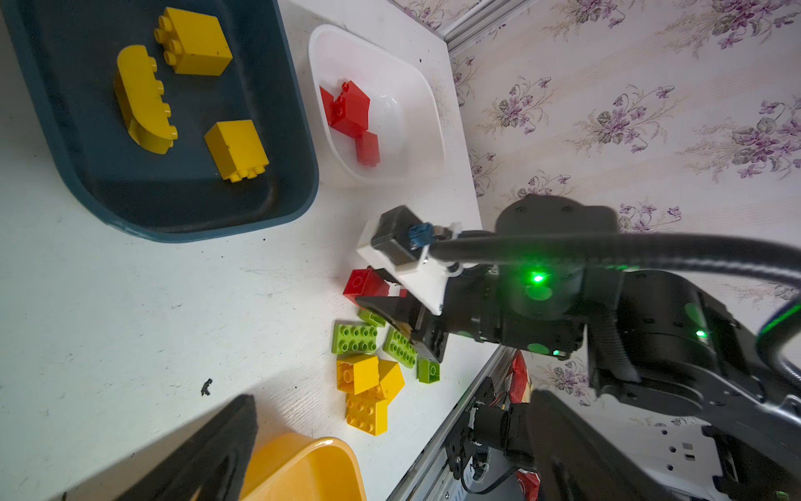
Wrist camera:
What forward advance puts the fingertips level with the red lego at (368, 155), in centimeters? 34.7
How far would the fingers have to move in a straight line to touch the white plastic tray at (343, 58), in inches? 14.9
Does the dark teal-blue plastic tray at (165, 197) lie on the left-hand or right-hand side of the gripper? left
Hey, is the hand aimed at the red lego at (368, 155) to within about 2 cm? No
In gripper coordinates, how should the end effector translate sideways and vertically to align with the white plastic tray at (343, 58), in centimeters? left by 6.6; up by 12.7
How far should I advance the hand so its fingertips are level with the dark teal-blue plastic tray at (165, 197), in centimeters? 15.6
